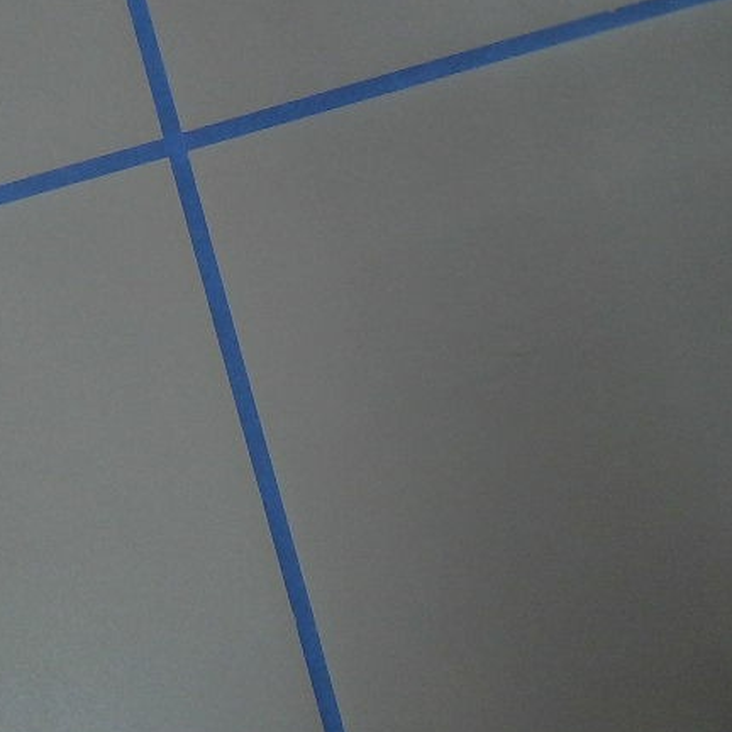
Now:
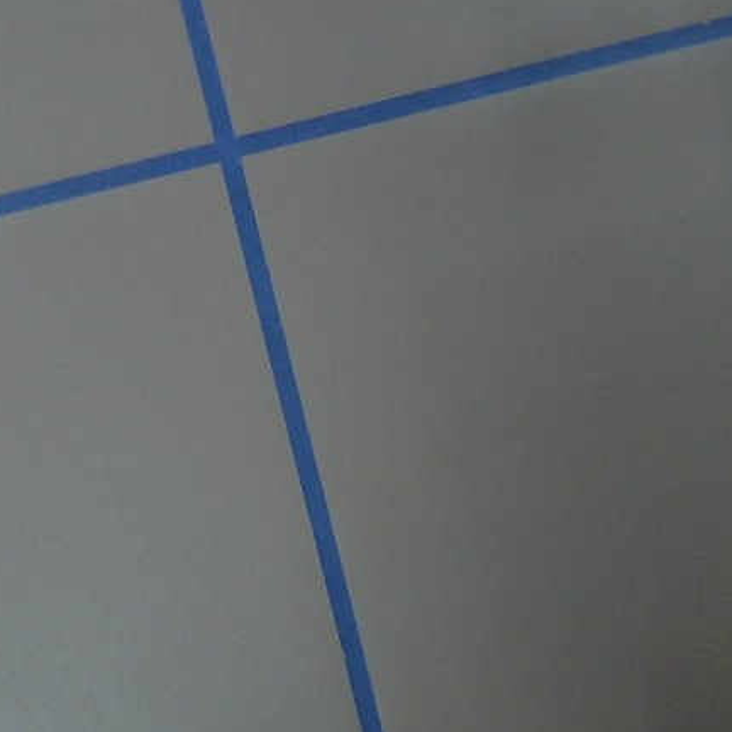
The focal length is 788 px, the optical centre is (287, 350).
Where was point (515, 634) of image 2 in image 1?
[459, 587]
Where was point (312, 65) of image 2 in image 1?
[250, 64]
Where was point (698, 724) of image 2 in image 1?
[637, 669]
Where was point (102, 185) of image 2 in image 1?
[62, 181]
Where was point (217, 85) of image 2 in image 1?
[164, 86]
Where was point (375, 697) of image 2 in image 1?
[329, 651]
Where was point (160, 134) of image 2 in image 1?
[113, 133]
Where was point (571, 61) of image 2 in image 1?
[489, 52]
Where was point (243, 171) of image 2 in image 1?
[190, 166]
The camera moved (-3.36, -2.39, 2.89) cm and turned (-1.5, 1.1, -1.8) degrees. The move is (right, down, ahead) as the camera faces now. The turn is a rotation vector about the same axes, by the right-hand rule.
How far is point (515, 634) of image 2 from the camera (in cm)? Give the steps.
Match in image 1: (459, 587)
Lens distortion: small
Corrected for the turn = (459, 587) rotated by (1.5, -1.1, 1.8) degrees = (435, 569)
Parallax in x = 435 - 515 = -80 px
Pixels from centre = 435 - 287 = 148 px
Depth = (focal length · move right - pixels from centre · move ahead) / parallax = (788 · (-3.36) - 148 · 2.89) / (-80) = (-2647.68 - 427.72) / (-80) = -3075.4 / (-80) = 38.4 cm
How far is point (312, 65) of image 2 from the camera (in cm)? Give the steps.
Match in image 1: (250, 64)
Lens distortion: small
Corrected for the turn = (250, 64) rotated by (1.5, -1.1, 1.8) degrees = (244, 39)
Parallax in x = 244 - 312 = -68 px
Pixels from centre = 244 - 287 = -43 px
Depth = (focal length · move right - pixels from centre · move ahead) / parallax = (788 · (-3.36) - (-43) · 2.89) / (-68) = (-2647.68 - (-124.27)) / (-68) = -2523.41 / (-68) = 37.1 cm
